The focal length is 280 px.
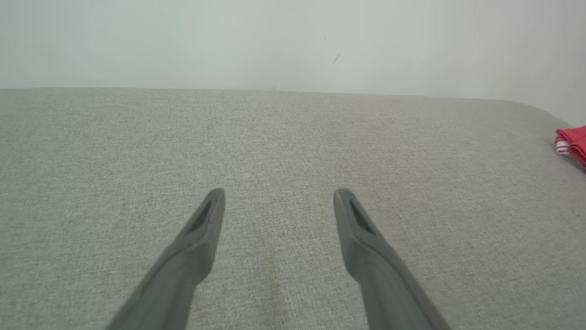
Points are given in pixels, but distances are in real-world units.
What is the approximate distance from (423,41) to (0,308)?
69.8 cm

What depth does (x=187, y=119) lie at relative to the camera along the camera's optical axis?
271 millimetres

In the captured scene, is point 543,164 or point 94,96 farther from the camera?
point 543,164

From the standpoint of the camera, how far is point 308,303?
0.504 ft

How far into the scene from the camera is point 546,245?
0.228m

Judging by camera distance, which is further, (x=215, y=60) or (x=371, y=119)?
(x=215, y=60)

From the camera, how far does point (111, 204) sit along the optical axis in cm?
17.6

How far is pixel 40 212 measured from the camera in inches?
6.38

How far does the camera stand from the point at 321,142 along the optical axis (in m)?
0.275

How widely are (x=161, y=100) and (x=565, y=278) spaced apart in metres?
0.400

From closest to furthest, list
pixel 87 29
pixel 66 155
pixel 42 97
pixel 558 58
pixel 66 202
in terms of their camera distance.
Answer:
1. pixel 66 202
2. pixel 66 155
3. pixel 42 97
4. pixel 87 29
5. pixel 558 58

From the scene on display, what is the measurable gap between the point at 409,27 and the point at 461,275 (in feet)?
1.680

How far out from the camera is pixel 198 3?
42.0 centimetres

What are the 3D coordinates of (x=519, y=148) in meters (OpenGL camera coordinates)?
(0.286, 0.021, -0.358)

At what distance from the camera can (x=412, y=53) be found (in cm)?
59.1

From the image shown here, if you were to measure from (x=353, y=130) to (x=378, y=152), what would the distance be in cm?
4.3

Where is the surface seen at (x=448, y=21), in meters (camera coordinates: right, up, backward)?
(0.312, 0.289, -0.567)

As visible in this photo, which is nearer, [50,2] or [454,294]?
[454,294]

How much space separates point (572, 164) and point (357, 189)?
1.069 ft

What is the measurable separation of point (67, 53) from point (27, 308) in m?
0.439

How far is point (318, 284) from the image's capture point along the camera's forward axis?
16.2 centimetres

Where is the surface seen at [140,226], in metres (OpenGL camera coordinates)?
(-0.096, -0.039, -0.167)

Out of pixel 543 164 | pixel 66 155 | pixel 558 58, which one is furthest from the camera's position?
pixel 558 58
